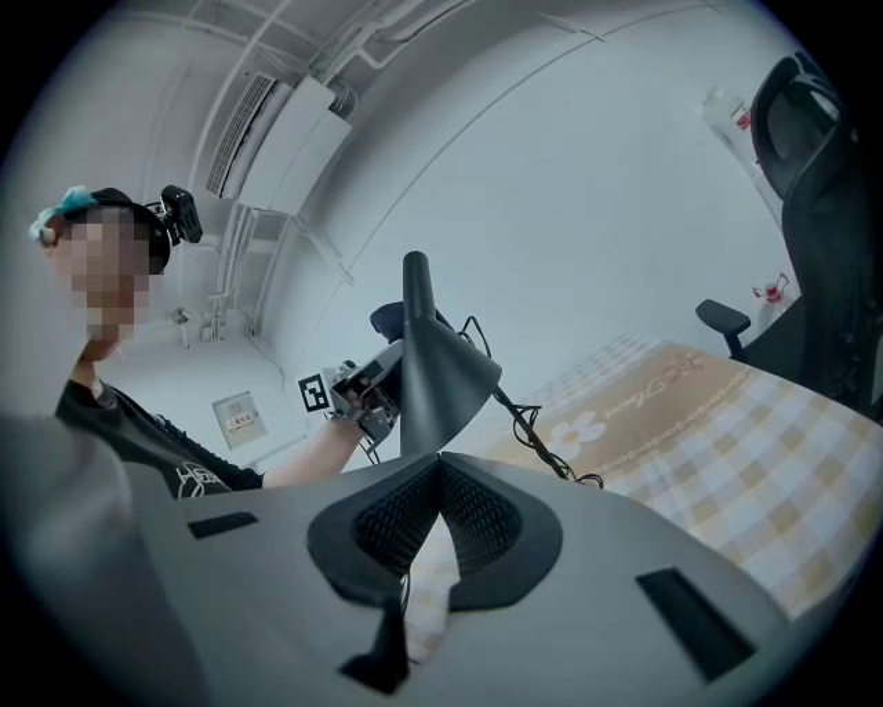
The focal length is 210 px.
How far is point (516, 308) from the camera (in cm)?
96.8
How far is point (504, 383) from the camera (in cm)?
105.1
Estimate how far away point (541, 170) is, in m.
0.775
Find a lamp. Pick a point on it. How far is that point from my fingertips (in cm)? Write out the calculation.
Where the fingertips would meet: at (427, 448), depth: about 10.7 cm
Lamp: at (439, 369), depth: about 20.3 cm
Ahead = object depth - fingertip depth = 20.3 - 10.7 = 9.6 cm
Right of the fingertips: about 0.6 cm
Down from the fingertips: about -3.5 cm
Straight-line distance = sqrt(ahead^2 + right^2 + down^2) = sqrt(9.6^2 + 0.6^2 + (-3.5)^2) = 10.2 cm
